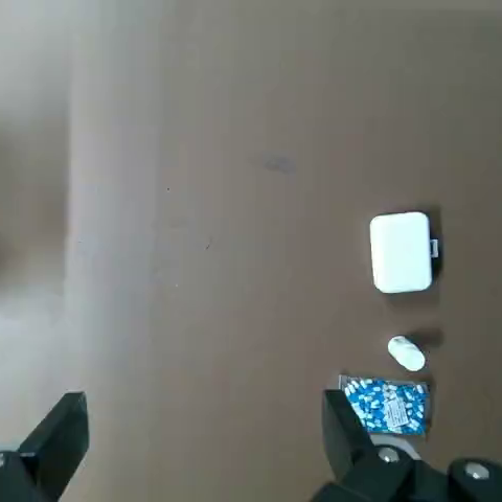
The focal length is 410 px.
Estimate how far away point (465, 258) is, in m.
0.581
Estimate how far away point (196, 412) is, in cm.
62.3
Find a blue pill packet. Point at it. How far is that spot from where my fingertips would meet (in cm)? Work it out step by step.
Where the fingertips would meet: at (208, 394), depth ≈ 15.6 cm
Blue pill packet: at (390, 407), depth ≈ 59.8 cm
Ahead = object depth - fingertip depth = 59.8 - 15.6 = 44.2 cm
Right of the fingertips ≈ 24.7 cm
Down from the fingertips ≈ 17.5 cm
Distance = √(ahead² + right² + down²) = √(44.2² + 24.7² + 17.5²) = 53.6 cm
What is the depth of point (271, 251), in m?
0.590
